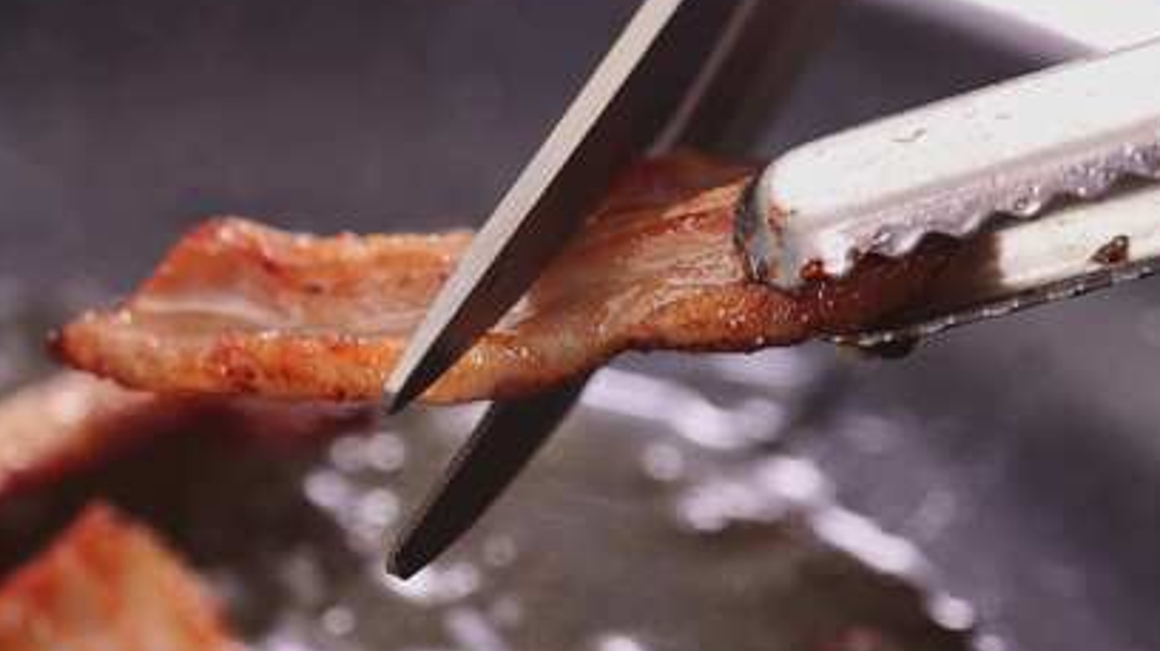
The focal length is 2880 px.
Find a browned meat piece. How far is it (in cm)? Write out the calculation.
Location: (396, 277)
Edge pixels: (55, 345), (933, 260)
Apparent span = √((933 - 55)² + (345 - 260)²) = 882 px
Actual span ≈ 12.0 cm
Distance from the camera = focal length · actual span / apparent span = 2880 · 12.0 / 882 = 39.2 cm
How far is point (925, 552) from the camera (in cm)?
50.3
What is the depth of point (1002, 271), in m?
0.351
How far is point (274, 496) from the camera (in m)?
0.514
